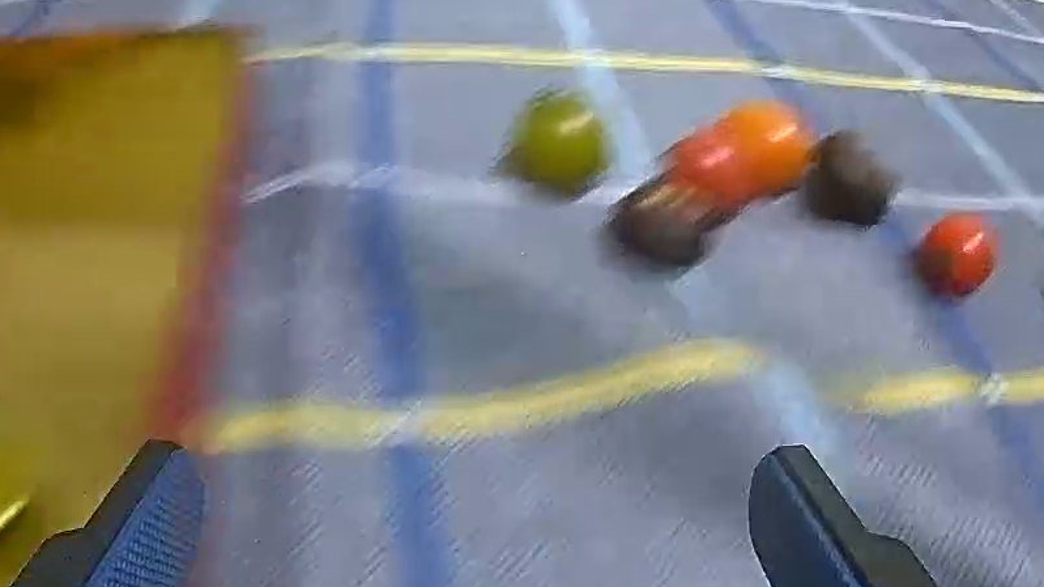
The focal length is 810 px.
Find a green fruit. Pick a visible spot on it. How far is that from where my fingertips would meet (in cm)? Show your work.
Where the fingertips would meet: at (470, 440), depth ≈ 13.1 cm
Green fruit: at (559, 140), depth ≈ 29.4 cm
Ahead = object depth - fingertip depth = 29.4 - 13.1 = 16.3 cm
Right of the fingertips ≈ 3.3 cm
Down from the fingertips ≈ -6.8 cm
Distance = √(ahead² + right² + down²) = √(16.3² + 3.3² + (-6.8)²) = 18.0 cm
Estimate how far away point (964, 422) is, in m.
0.225
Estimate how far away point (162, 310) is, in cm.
24.9
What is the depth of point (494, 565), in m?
0.188
